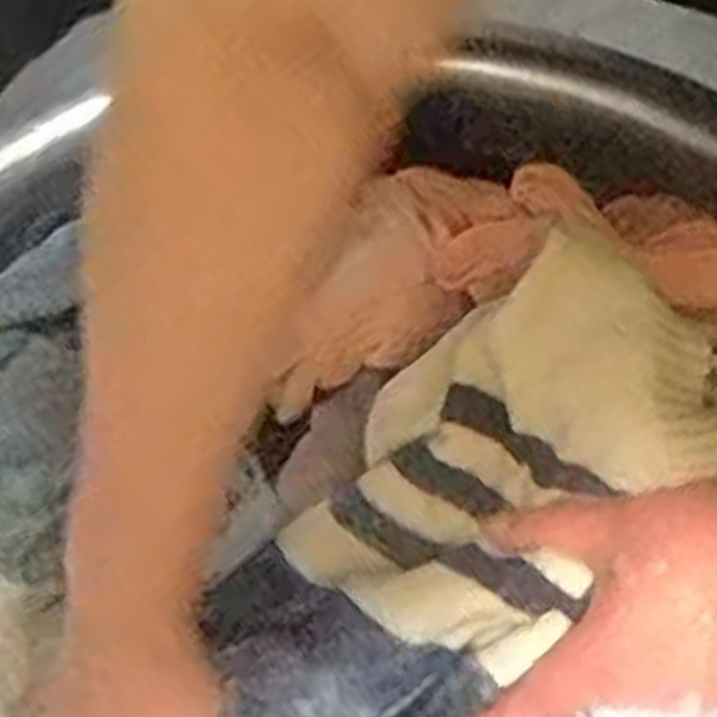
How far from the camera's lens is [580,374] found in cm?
46.9

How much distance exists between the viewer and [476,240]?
52.9 cm

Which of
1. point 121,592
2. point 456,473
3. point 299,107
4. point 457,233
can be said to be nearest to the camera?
point 299,107

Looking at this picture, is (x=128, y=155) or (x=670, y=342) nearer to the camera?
(x=128, y=155)

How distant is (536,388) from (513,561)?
6.9 cm

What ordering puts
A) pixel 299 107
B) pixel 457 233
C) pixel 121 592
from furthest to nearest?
1. pixel 457 233
2. pixel 121 592
3. pixel 299 107

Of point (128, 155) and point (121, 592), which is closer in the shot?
point (128, 155)

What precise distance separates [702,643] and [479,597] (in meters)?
0.089

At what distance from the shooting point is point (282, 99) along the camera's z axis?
13.98 inches

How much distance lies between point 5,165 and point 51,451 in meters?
0.137

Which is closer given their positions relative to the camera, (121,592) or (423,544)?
(121,592)

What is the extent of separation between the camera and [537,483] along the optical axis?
49.2 centimetres

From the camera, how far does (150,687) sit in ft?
1.493

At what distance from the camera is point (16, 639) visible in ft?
1.706

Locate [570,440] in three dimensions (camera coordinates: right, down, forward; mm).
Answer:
(83, 32, 474)

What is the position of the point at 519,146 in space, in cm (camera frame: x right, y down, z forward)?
(8.3, -11.0, 63.2)

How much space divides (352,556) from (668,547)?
0.416 feet

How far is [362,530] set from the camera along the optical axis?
19.28 inches

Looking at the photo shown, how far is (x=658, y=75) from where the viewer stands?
0.549 m

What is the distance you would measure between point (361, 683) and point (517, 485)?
0.103 meters

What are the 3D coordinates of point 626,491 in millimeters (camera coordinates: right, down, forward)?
(104, 52, 470)

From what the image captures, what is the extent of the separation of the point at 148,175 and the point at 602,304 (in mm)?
187

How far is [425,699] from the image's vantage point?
1.612ft
